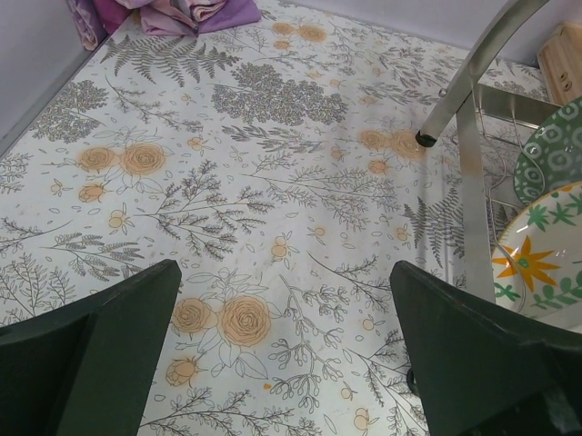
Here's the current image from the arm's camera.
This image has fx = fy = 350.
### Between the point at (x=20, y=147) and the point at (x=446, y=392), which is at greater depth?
point at (x=20, y=147)

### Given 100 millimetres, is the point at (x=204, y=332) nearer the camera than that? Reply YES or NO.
NO

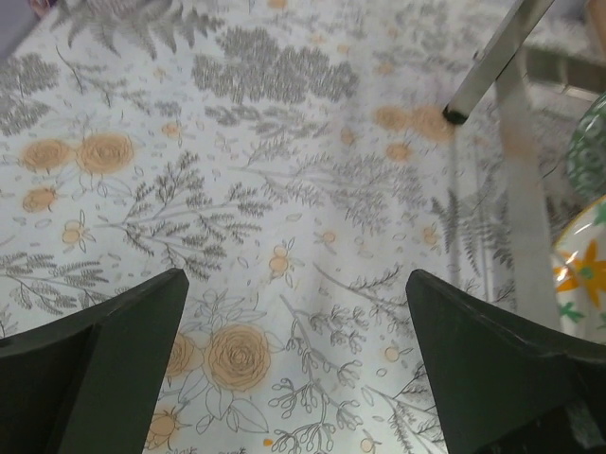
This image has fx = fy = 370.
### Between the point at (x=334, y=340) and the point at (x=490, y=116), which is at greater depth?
point at (x=490, y=116)

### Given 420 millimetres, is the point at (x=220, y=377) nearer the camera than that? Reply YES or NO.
YES

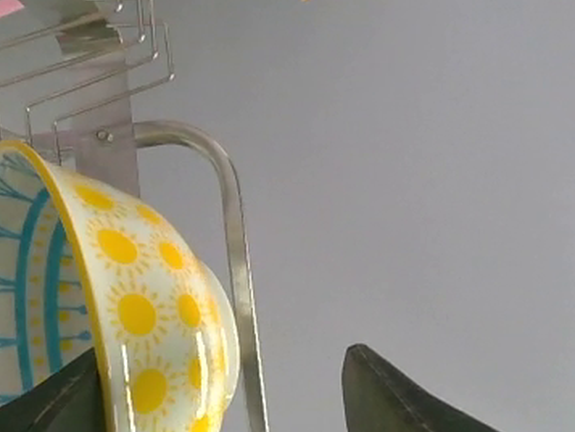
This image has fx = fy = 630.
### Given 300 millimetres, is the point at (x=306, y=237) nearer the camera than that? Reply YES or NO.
NO

